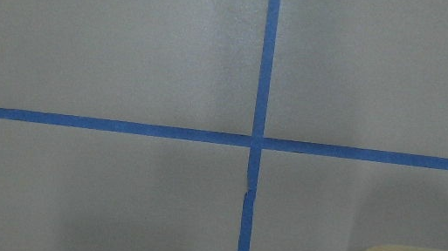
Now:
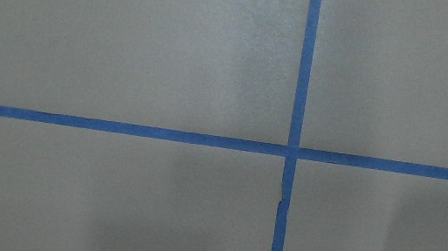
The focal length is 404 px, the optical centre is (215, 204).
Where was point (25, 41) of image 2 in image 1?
out of view
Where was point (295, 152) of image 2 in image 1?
[260, 143]
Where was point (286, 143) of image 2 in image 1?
[250, 133]
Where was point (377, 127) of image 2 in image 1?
[342, 115]
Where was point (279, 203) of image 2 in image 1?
[245, 195]
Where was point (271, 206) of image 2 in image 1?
[237, 199]
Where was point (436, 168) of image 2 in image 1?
[401, 155]
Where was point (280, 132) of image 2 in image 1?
[244, 122]
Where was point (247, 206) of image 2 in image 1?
[213, 199]
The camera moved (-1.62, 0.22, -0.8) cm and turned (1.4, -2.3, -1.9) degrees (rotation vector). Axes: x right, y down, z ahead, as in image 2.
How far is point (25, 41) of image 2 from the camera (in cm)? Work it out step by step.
Same point in image 1: out of view, so can't triangulate
Depth by eye ≈ 38.3 cm
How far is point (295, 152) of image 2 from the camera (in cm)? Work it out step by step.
Same point in image 1: (260, 143)
Lens distortion: small
Corrected for the turn = (260, 143) rotated by (-1.4, 2.3, 1.9) degrees = (278, 155)
Shift in x = 278 - 295 = -17 px
Pixels from centre = 278 - 215 = 63 px
Depth = (focal length · move right - pixels from centre · move ahead) / shift = (404 · (-1.62) - 63 · (-0.8)) / (-17) = (-654.48 - (-50.4)) / (-17) = -604.08 / (-17) = 35.5 cm
